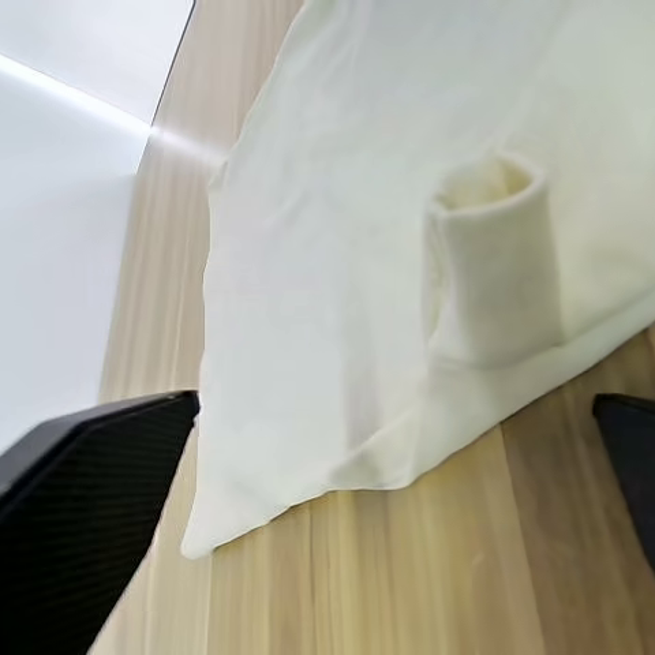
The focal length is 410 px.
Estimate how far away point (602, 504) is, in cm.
8.9
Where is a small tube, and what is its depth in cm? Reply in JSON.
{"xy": [493, 265], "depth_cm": 8.5}
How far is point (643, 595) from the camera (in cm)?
8.1
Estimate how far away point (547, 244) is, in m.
0.09
